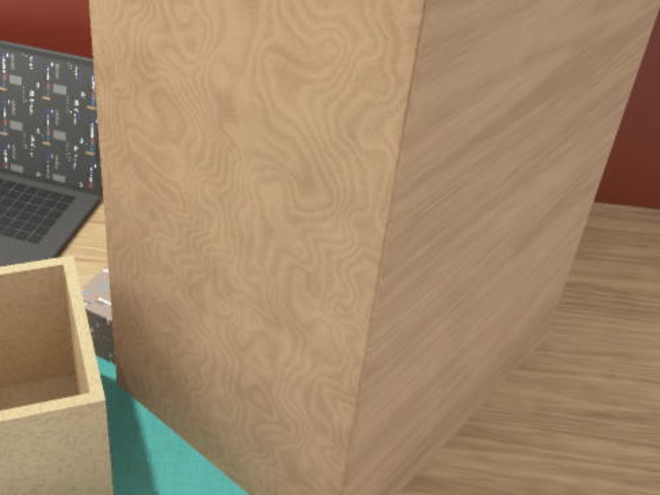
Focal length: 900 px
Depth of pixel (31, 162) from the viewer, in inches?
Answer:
Around 49.6 inches
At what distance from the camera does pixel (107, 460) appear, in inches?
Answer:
Around 32.9 inches
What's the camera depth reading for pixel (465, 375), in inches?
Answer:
Around 36.9 inches
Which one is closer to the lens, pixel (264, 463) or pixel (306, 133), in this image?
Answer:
Pixel (306, 133)
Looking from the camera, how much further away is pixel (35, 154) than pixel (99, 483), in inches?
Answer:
Around 15.7 inches
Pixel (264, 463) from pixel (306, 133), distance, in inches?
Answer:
Around 15.2 inches
